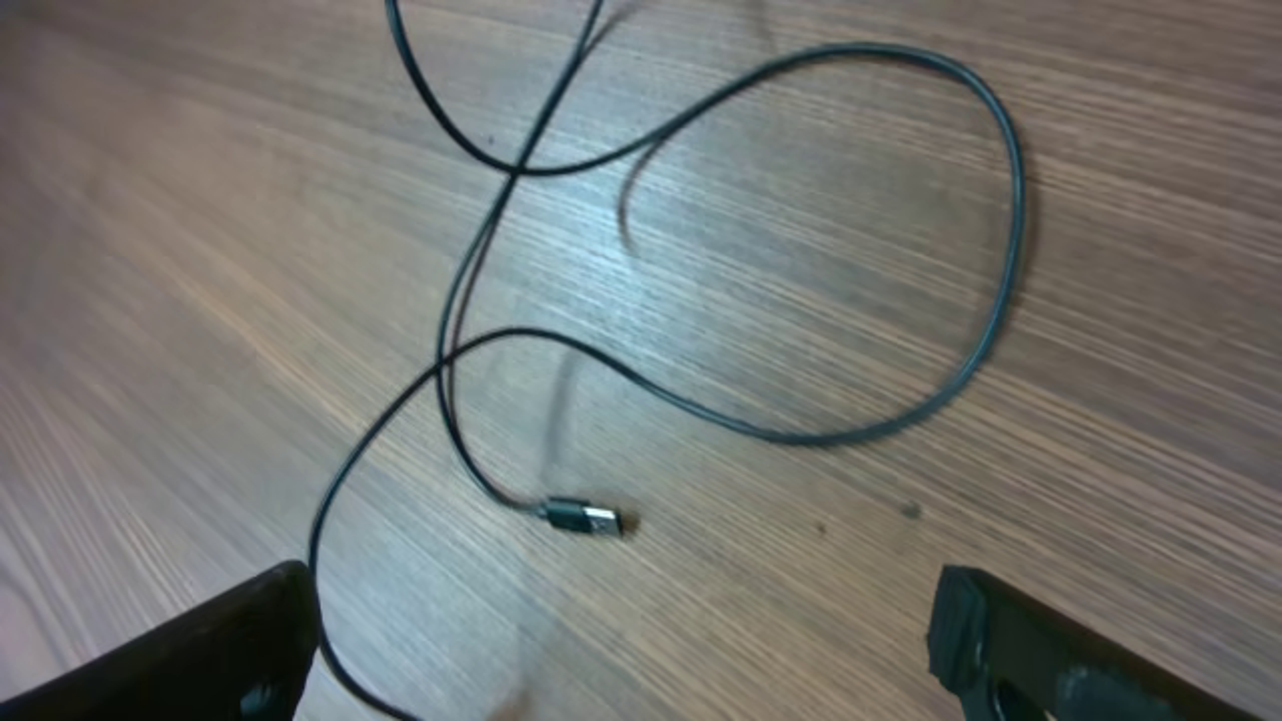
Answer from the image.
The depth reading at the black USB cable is 10 in.
